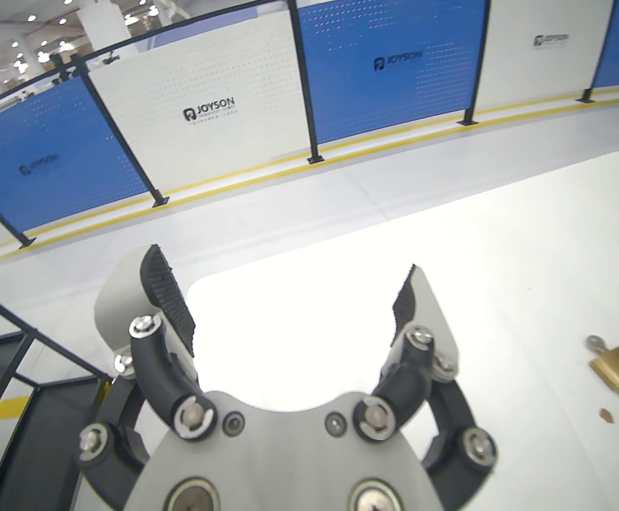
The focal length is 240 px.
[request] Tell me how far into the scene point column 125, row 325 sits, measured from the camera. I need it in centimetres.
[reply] 8.1 centimeters.
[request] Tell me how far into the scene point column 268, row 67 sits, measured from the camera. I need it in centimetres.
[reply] 162.7 centimeters.
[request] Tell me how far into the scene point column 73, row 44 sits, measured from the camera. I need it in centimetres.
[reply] 134.0 centimeters.
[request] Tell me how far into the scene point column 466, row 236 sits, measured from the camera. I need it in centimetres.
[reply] 39.3 centimeters.
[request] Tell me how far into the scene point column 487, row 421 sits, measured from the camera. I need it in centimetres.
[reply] 21.8 centimeters.
